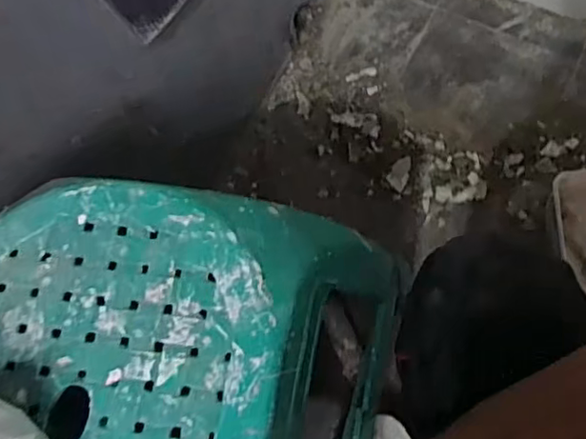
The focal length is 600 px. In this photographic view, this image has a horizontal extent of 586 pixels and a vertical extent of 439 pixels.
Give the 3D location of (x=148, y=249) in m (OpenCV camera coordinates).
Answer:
(-0.093, 0.017, 0.440)

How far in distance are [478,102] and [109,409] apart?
2.245 feet

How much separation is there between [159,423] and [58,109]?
0.334m

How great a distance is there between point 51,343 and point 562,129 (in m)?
0.720

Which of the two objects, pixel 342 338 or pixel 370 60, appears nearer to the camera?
pixel 342 338

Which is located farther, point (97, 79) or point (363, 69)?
point (363, 69)

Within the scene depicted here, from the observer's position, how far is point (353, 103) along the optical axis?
2.986 feet

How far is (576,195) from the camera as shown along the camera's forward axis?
2.593 feet

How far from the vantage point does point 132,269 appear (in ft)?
1.440

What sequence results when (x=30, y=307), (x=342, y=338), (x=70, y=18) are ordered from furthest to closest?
(x=342, y=338) → (x=70, y=18) → (x=30, y=307)

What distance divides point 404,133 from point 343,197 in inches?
5.21

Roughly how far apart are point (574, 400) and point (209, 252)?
24.4cm

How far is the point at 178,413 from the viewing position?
16.05 inches

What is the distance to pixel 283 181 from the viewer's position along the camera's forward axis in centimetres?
93.4

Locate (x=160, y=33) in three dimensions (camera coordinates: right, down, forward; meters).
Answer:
(-0.134, -0.199, 0.650)

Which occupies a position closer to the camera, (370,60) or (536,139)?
(536,139)

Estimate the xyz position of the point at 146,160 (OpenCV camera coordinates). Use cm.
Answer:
(-16.6, -7.5, 75.6)

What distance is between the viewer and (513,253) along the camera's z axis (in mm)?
393

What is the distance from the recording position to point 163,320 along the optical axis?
0.423 meters

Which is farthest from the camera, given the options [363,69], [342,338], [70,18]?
[363,69]

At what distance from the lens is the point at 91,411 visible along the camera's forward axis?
42.1 centimetres

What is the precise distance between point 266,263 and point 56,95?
1.012ft

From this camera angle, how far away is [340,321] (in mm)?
837
